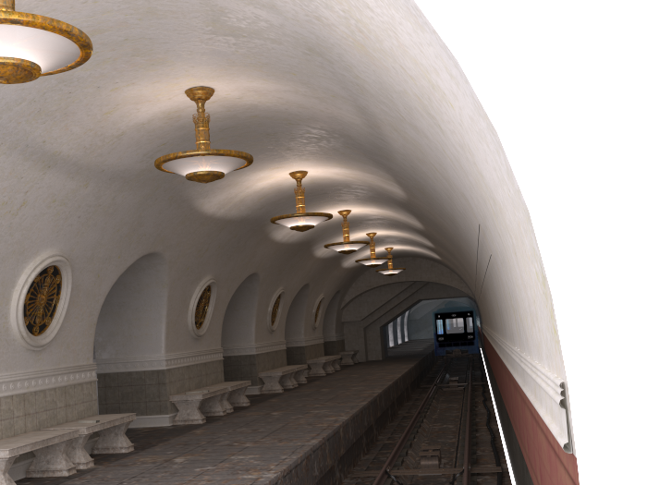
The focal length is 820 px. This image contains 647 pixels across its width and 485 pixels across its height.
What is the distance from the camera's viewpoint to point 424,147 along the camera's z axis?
690 cm

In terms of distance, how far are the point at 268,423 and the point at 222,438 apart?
162 cm

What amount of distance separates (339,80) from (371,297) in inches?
1040

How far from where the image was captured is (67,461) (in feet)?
30.6

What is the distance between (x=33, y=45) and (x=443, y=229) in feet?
34.5

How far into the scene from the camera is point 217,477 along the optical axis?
8521 mm

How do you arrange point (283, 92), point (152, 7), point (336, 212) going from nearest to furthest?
point (152, 7) < point (283, 92) < point (336, 212)

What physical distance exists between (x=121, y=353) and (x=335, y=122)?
7.02 m

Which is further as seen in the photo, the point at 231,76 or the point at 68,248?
the point at 68,248

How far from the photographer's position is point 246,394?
1983 centimetres

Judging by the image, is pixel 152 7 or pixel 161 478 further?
pixel 161 478

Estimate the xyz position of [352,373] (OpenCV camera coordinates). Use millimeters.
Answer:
(917, 4133, 25669)

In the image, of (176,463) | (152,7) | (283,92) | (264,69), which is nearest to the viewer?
(152,7)

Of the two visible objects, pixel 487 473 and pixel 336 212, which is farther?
pixel 336 212

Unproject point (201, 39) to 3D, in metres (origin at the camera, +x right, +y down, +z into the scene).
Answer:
(-1.02, -1.70, 6.92)

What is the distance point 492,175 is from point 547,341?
0.89m

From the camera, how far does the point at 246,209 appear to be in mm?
14557

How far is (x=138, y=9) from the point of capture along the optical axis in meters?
6.28

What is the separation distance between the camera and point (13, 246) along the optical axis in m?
8.93

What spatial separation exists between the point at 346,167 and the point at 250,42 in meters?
5.84

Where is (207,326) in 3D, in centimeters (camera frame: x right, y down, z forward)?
(-229, 166, 1605)

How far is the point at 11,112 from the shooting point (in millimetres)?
7345

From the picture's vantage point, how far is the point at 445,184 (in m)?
7.71
